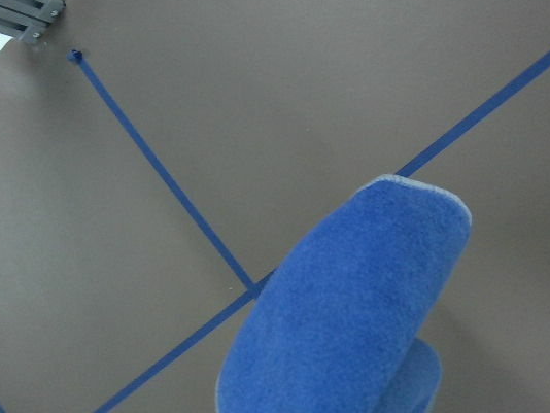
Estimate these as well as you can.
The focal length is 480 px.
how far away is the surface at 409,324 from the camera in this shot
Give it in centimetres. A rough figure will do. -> around 16 cm
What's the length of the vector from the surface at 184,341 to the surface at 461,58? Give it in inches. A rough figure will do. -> around 15 in
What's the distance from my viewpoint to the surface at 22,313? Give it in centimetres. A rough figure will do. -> around 60 cm
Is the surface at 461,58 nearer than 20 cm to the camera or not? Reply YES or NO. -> NO
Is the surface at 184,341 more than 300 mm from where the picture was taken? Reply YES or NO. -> YES
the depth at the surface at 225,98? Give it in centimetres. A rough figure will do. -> around 48 cm
